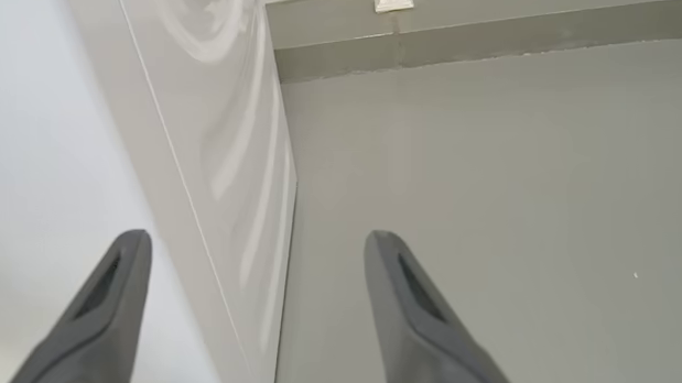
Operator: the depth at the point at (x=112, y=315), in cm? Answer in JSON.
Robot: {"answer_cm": 8}
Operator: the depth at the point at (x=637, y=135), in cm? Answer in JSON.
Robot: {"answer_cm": 80}
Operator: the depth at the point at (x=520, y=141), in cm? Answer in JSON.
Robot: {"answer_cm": 82}
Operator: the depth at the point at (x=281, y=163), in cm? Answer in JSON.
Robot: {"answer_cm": 66}
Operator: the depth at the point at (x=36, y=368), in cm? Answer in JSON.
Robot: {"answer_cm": 7}
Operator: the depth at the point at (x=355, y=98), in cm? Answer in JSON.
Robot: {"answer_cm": 98}
